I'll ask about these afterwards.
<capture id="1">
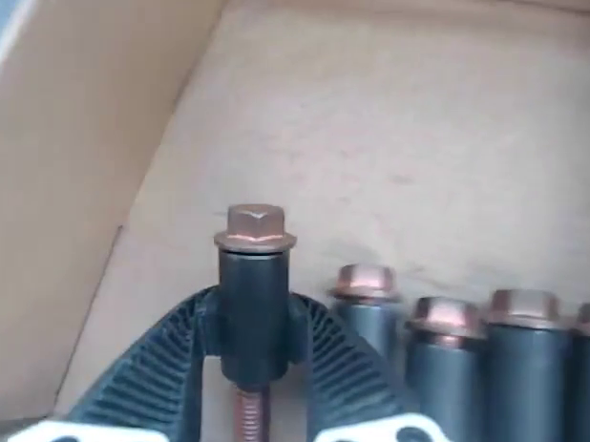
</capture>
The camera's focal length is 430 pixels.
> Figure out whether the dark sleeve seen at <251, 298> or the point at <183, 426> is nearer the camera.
point at <183, 426>
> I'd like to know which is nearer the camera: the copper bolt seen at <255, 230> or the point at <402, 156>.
copper bolt seen at <255, 230>
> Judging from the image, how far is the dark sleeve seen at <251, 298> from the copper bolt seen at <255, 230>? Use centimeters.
1.7
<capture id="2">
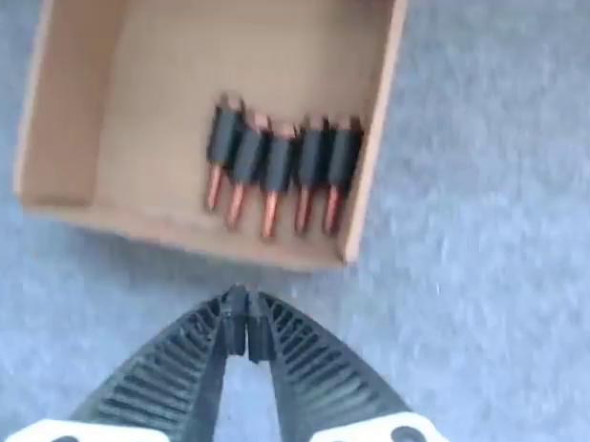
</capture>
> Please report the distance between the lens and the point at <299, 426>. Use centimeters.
8.0
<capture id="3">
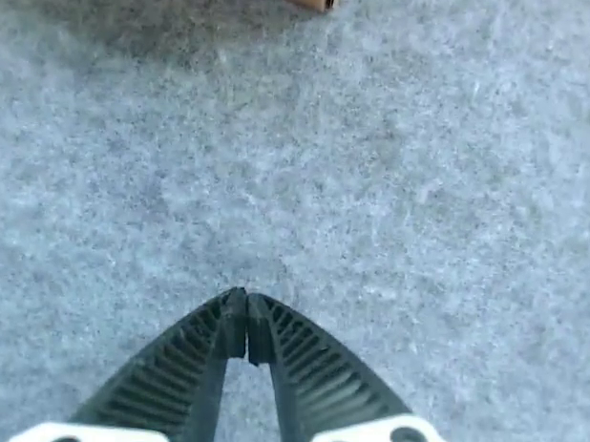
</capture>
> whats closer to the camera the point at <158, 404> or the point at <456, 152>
point at <158, 404>
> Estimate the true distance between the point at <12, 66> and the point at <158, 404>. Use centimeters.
13.6
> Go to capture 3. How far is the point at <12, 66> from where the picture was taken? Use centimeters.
15.3
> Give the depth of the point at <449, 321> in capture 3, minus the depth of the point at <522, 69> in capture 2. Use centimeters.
-12.4
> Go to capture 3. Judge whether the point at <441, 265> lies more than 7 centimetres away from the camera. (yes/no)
yes
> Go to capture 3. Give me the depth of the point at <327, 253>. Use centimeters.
14.3
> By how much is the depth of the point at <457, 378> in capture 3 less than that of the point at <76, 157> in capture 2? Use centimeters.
13.4
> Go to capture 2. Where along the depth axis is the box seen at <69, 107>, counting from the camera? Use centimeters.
26.0
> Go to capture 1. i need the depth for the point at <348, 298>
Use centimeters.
13.9
